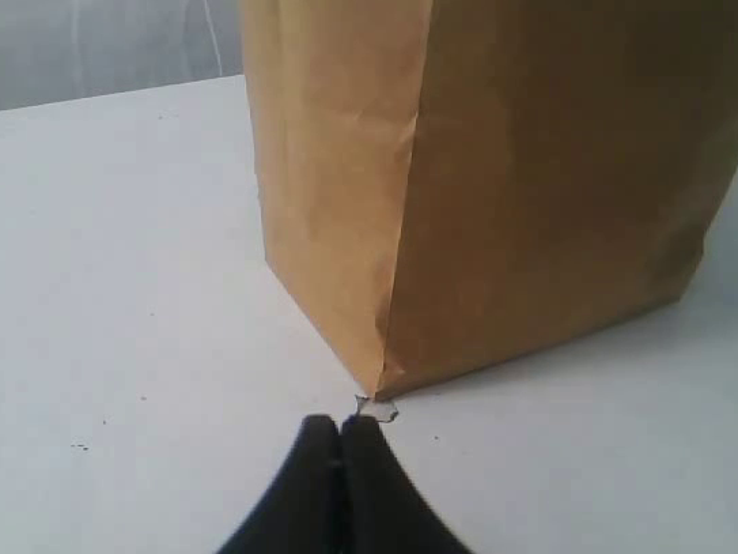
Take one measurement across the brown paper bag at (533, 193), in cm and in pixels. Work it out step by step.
True size ≈ 22.8 cm
Opposite edges: (261, 193), (723, 193)
Size in pixels = 723 - 261 = 462 px
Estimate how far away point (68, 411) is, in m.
0.324
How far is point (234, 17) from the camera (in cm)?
73.3
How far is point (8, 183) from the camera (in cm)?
53.5
